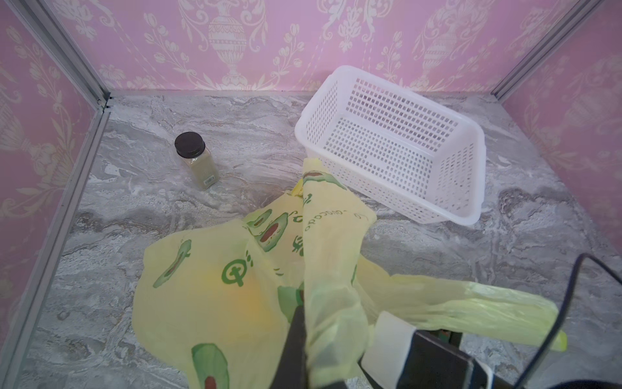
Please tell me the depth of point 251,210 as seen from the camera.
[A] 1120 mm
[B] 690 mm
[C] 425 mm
[C]
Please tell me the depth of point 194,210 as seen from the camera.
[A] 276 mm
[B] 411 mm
[B]
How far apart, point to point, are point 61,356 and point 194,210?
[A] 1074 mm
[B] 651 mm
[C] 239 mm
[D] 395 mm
[C]
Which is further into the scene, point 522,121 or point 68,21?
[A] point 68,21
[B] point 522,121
[B]
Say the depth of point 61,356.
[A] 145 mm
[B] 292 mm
[B]
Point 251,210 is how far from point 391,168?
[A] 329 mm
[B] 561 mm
[A]
